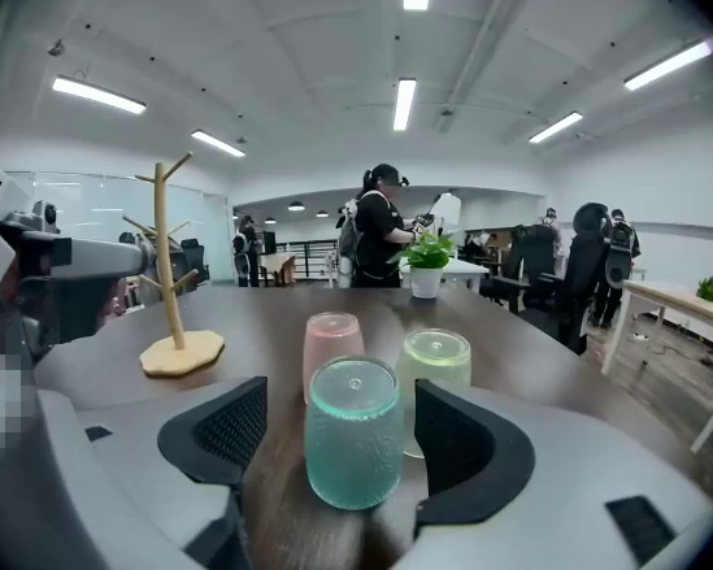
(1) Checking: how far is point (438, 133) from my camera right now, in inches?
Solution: 137.0
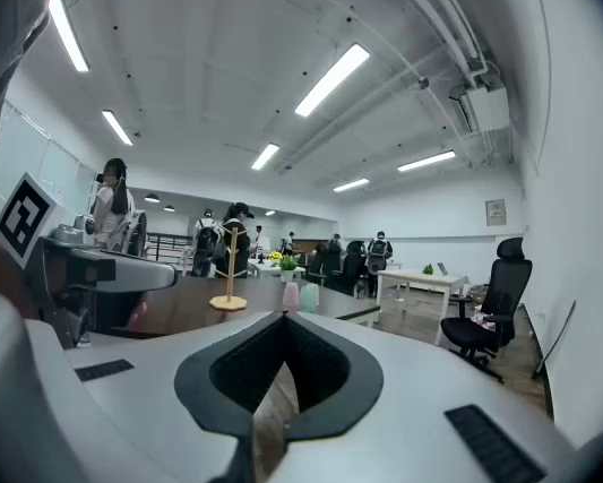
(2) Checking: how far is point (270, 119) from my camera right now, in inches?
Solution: 118.1
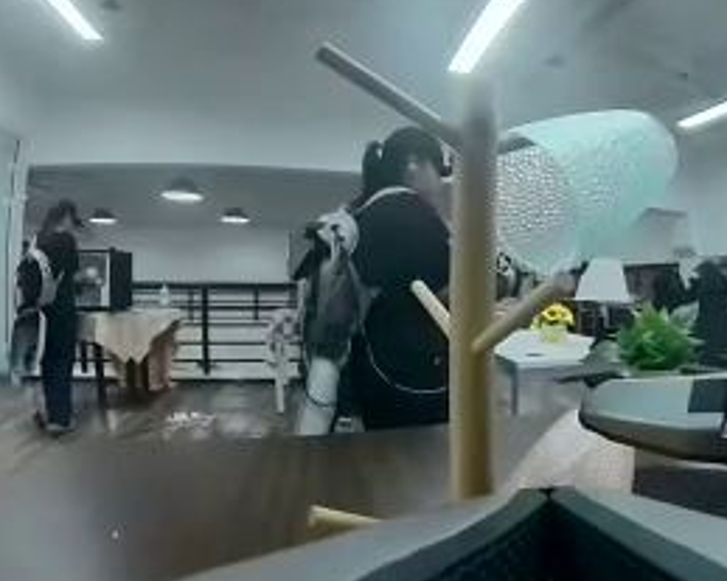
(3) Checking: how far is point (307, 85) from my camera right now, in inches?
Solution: 165.8
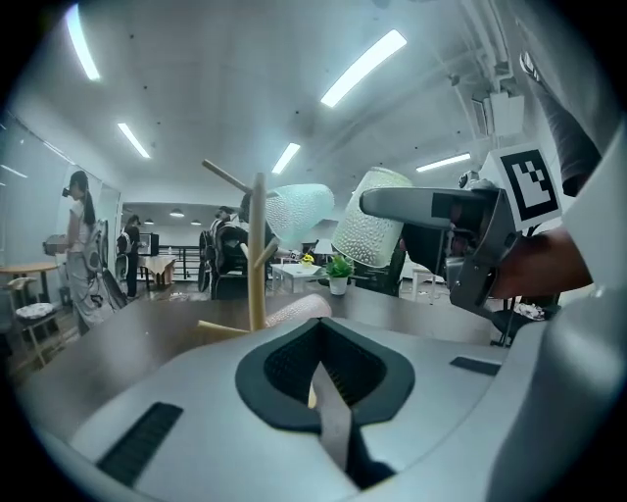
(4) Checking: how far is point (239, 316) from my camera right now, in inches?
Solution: 18.3
